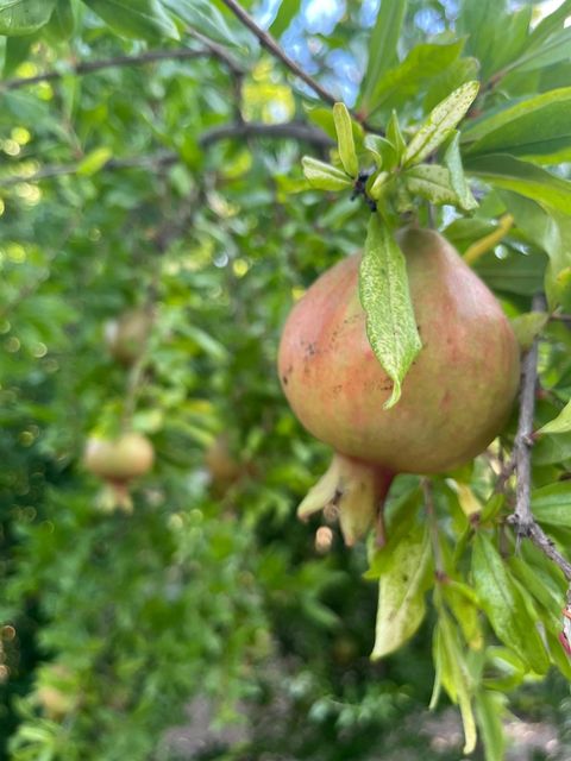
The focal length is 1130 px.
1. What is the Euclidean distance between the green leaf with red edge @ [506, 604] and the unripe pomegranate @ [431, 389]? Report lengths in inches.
2.7 inches.
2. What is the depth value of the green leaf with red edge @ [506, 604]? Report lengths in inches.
13.3 inches.
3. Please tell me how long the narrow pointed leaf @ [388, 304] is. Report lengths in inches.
2.1 inches.
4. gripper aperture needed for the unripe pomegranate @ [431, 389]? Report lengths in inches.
2.9 inches.
